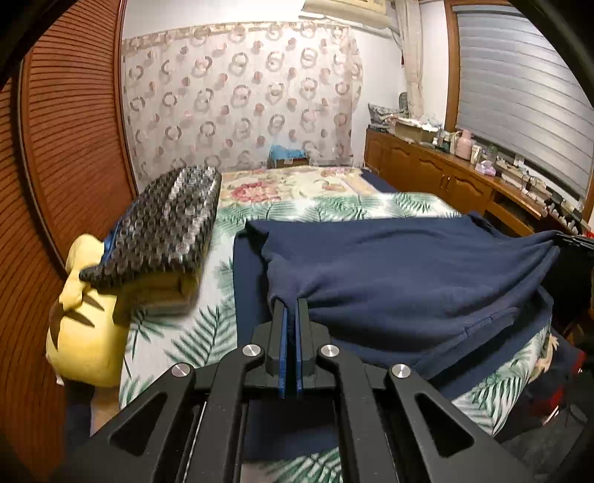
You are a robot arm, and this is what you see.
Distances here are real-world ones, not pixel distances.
The distance of the spot at (176, 322) from the spot at (326, 439) is about 18.9 cm.
The distance from the camera to the spot at (326, 439) comes out to 12.8 cm.
In this image, the depth of the spot at (186, 310) is roughly 23.5 cm.
distance from the spot at (239, 360) to the spot at (186, 310) is roughly 19.6 cm
